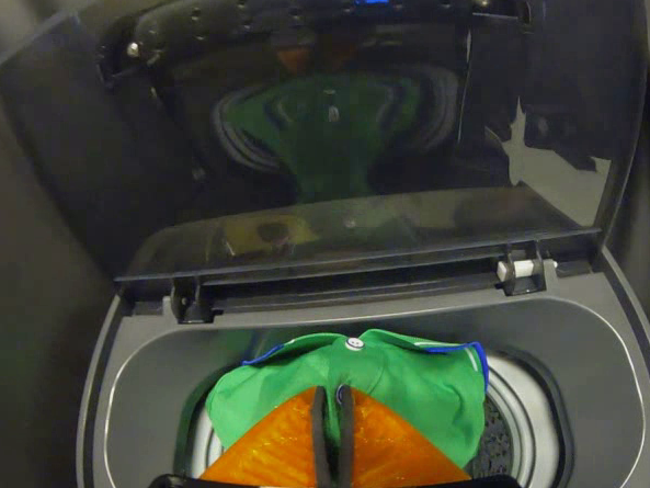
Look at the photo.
- Could you check if the metal drum near (526,428) is closer to the camera than 6.1 inches? True or false?
- False.
- Length of the straight line joining the metal drum near (526,428) and the grey washing machine near (124,411)? Tell me briefly.
- My estimate is 11.3 inches.
- Camera-to-grey washing machine near (124,411) range? Tell me briefly.
- The depth is 7.5 inches.
